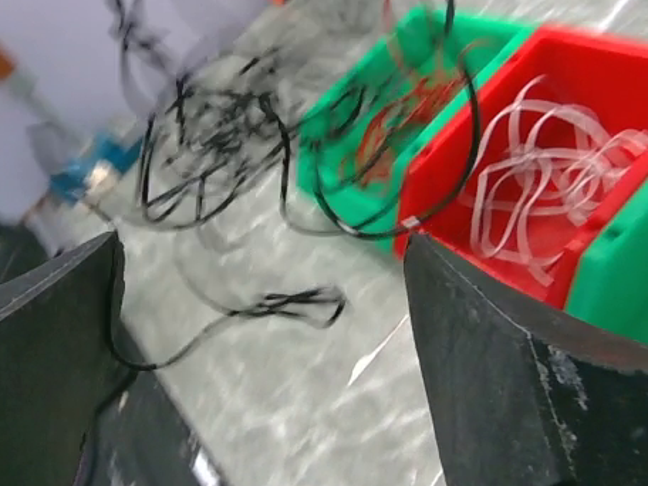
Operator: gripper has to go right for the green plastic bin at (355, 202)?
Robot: yes
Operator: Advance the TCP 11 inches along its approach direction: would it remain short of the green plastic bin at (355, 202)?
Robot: no
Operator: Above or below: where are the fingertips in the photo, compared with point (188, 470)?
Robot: above
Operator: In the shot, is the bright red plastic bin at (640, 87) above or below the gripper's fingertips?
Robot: above
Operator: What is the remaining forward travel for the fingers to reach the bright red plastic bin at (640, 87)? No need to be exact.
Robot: 7 inches
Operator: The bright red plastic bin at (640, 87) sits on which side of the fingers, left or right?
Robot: right
